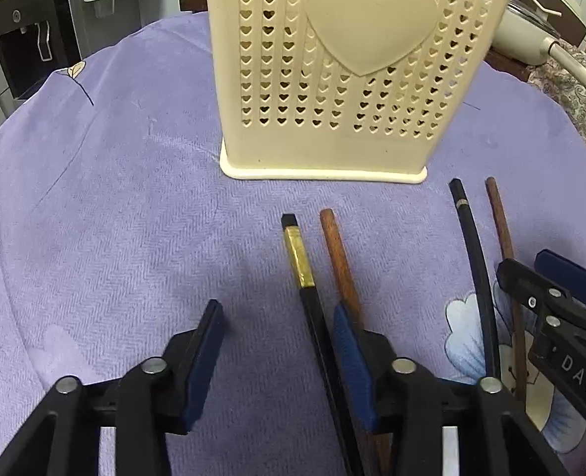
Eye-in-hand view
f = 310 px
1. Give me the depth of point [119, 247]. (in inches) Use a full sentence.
In this image, the depth of point [119, 247] is roughly 5.4 inches.
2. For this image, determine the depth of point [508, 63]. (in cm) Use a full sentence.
Point [508, 63] sits 44.7 centimeters from the camera.
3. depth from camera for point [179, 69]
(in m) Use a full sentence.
Relative to the camera, point [179, 69] sits at a depth of 0.238 meters.
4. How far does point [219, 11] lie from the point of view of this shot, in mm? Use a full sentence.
Looking through the camera, point [219, 11] is about 92 millimeters away.
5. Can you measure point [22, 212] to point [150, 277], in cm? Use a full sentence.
Taking depth into account, point [22, 212] and point [150, 277] are 11.5 centimeters apart.
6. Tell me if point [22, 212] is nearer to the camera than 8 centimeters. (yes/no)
no
